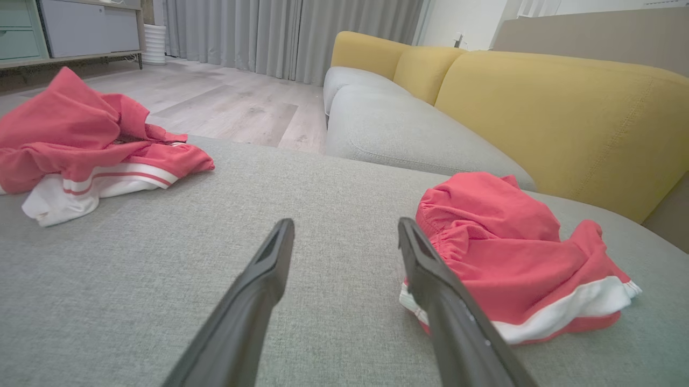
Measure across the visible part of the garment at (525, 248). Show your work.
Actual size ≈ 17.7 cm
Opposite edges: (467, 173), (588, 329)
Size in pixels = √((588 − 467)² + (329 − 173)²) = 197 px
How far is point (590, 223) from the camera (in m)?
0.283
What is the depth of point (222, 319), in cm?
6.2
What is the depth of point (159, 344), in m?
0.150
